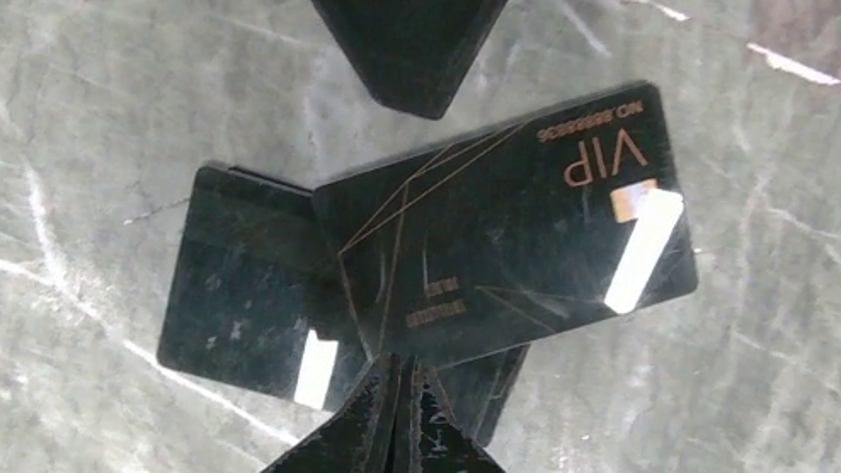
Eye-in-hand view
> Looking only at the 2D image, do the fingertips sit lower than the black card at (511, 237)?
Yes.
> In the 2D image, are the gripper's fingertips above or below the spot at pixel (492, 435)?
Above.
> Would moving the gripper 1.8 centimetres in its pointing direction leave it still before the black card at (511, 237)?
Yes.
